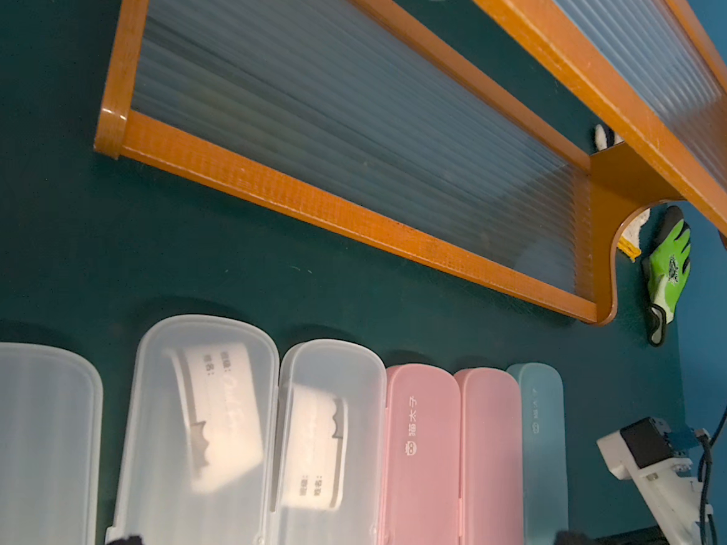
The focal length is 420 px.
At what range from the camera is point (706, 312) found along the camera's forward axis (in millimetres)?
650

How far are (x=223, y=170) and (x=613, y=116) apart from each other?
20.0 cm

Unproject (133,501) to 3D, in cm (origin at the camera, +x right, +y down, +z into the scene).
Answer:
(-10.5, 9.7, 18.3)

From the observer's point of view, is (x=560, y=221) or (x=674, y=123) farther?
(x=560, y=221)

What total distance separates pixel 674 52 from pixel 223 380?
346mm

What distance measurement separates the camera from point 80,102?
8.17 inches

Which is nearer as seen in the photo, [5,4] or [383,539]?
[5,4]

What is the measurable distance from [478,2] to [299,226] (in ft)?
0.506

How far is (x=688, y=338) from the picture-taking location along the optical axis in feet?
2.159

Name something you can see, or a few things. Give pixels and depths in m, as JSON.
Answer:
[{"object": "pencil cases", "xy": [420, 469], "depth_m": 0.290}]

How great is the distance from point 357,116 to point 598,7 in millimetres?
149

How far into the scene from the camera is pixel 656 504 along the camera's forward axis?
0.305 m

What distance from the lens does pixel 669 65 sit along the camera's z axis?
281mm

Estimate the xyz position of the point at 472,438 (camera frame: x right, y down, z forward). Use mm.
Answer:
(85, 123, 327)

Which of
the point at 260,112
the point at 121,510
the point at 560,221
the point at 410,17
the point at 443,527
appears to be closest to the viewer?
the point at 121,510

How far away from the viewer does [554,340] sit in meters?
0.433

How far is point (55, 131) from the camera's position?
0.199m

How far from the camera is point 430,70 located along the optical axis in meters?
0.354
